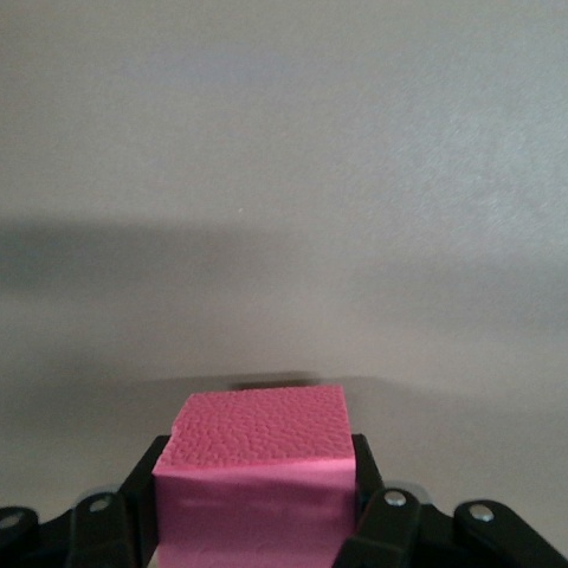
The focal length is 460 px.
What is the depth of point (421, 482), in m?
0.209
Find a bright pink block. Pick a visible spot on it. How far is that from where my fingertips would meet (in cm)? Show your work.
Where the fingertips would meet: pixel (261, 452), depth ≈ 16.4 cm
Bright pink block: pixel (253, 472), depth ≈ 13.2 cm
Ahead = object depth − fingertip depth = 13.2 − 16.4 = -3.2 cm
Right of the fingertips ≈ 0.0 cm
Down from the fingertips ≈ -0.6 cm
Distance = √(ahead² + right² + down²) = √((-3.2)² + 0.0² + (-0.6)²) = 3.3 cm
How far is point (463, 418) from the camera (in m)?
0.203
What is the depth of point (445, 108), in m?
0.182
